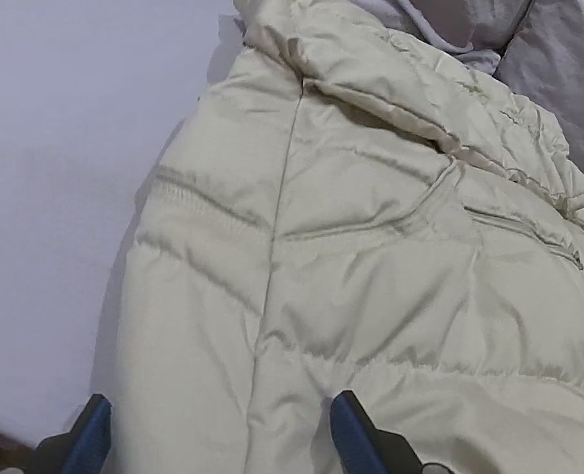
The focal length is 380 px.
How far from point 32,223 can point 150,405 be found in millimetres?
98

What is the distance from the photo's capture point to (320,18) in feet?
0.866

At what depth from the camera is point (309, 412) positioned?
111 mm

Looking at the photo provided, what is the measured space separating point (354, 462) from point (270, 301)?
0.060 metres

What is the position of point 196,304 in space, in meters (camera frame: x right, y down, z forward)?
(-0.030, 0.021, 0.115)

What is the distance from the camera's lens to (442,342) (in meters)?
0.142

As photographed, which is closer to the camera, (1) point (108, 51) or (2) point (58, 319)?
(2) point (58, 319)

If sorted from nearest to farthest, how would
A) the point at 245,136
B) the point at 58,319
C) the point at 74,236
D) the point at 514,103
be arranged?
the point at 58,319
the point at 74,236
the point at 245,136
the point at 514,103

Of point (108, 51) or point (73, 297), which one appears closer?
point (73, 297)

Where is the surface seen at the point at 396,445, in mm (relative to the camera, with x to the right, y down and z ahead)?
(28, 51, 84)

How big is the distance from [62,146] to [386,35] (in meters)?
0.288

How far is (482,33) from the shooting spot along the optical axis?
47.6cm

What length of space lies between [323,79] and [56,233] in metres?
0.177

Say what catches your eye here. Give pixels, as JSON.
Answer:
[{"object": "cream puffer jacket", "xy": [381, 286]}]

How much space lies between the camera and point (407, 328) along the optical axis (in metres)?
0.139

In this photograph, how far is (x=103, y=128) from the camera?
0.586 feet

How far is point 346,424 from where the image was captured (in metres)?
0.097

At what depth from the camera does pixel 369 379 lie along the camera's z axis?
12.6cm
